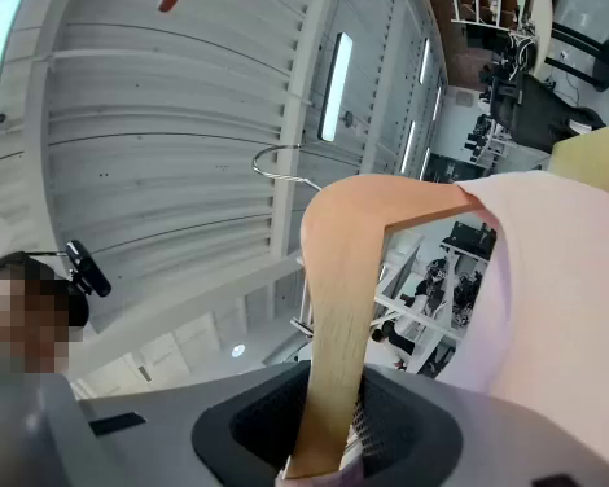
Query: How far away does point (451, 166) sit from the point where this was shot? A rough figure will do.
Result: 5.0 metres
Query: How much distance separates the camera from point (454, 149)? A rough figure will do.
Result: 4.8 metres
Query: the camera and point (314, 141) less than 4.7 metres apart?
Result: yes
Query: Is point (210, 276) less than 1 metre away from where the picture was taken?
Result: no
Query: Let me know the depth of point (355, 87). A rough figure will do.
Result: 2.5 metres
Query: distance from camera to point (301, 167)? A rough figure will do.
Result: 2.3 metres
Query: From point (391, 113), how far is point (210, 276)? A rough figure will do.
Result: 4.3 metres
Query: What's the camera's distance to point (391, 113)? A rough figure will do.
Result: 3.5 metres
